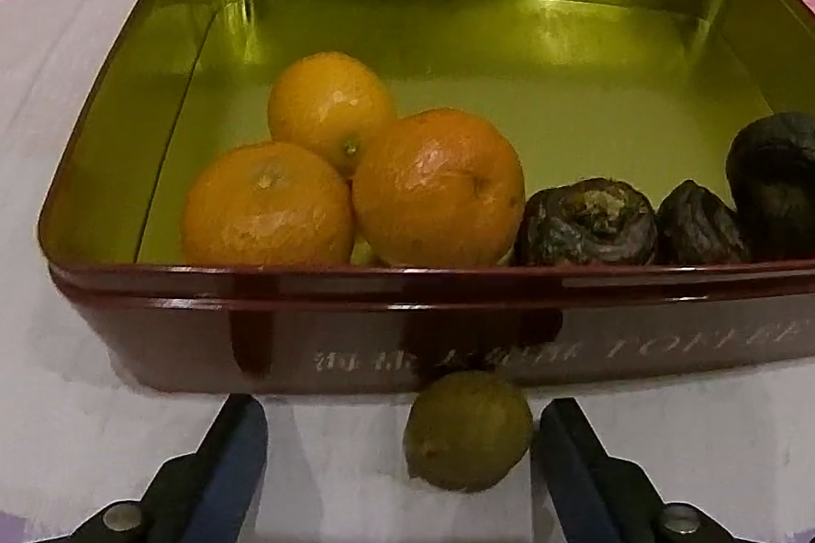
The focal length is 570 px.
- Verify: width of the small green-brown fruit at 469,432 > 60 mm?
- no
- From this vantage point, how far off is the dark red toffee tin at 582,345?
- around 111 mm
- how far away is the small green-brown fruit at 469,432 from the camera in this shot
- around 104 mm
